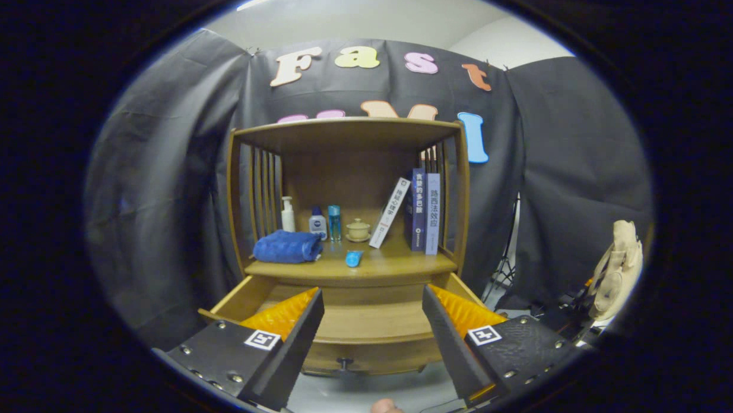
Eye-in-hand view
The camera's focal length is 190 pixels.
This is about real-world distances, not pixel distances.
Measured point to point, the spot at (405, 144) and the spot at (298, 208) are 474 mm apart.
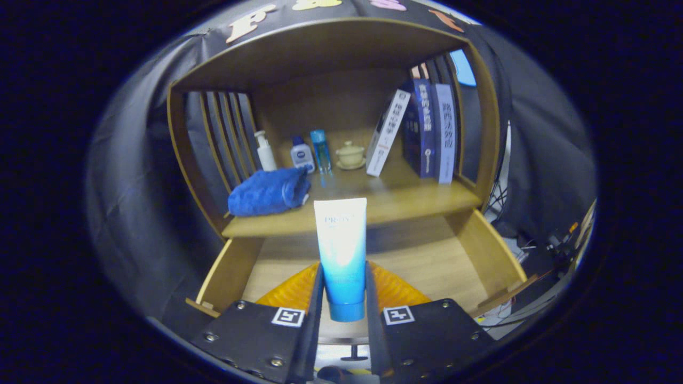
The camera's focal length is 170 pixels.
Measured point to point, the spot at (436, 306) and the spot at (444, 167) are 348 mm apart.
